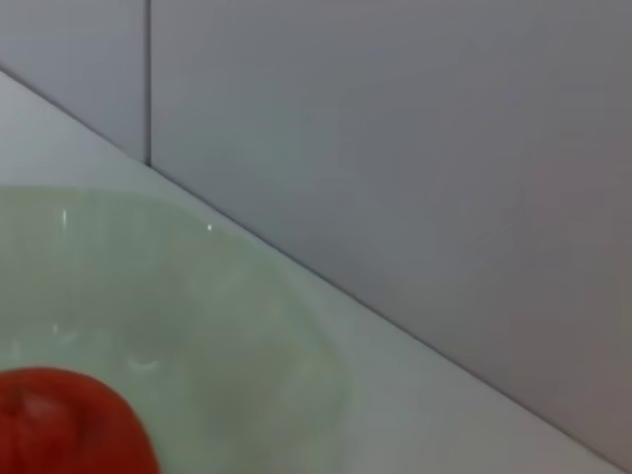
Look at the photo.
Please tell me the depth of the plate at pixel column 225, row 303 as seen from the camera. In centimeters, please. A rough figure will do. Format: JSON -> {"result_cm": 38}
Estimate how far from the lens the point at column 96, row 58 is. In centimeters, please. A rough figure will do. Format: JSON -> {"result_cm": 50}
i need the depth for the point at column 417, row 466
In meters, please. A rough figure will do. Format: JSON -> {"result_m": 0.38}
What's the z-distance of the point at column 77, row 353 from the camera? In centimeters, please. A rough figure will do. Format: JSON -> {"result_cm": 39}
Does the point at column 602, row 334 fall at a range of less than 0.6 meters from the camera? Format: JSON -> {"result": true}
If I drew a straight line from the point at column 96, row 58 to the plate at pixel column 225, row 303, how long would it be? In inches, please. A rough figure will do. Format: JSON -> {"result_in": 7}
